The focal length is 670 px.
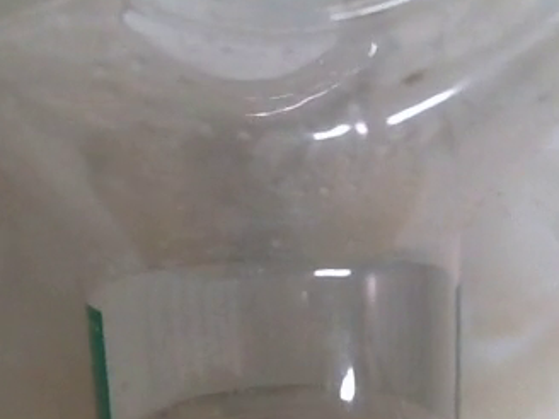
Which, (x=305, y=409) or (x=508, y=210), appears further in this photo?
(x=508, y=210)

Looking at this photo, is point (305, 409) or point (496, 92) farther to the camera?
point (496, 92)

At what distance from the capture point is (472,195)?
0.106 meters

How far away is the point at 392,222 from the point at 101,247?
0.143 feet

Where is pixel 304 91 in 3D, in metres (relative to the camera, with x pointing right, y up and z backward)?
(0.004, 0.017, -0.098)

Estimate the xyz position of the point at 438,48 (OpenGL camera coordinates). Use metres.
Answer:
(0.024, 0.025, -0.105)

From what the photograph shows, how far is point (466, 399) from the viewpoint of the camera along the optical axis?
0.346 feet

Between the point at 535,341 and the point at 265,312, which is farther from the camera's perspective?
the point at 535,341

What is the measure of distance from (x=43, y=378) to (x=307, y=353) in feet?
0.130

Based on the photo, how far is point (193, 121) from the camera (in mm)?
96

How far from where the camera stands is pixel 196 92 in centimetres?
9.6

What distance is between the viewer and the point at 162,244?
9.5 centimetres

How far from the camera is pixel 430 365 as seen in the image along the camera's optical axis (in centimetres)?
10.1

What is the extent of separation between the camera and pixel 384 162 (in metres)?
0.101

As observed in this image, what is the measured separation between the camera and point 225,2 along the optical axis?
0.100m

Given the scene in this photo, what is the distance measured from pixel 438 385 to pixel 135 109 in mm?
61

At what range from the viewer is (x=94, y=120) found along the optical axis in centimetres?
9.5

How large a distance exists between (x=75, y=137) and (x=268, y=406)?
0.046 metres

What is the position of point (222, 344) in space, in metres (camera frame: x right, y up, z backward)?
(-0.007, -0.017, -0.084)

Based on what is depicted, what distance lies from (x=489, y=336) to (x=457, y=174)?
2.7cm
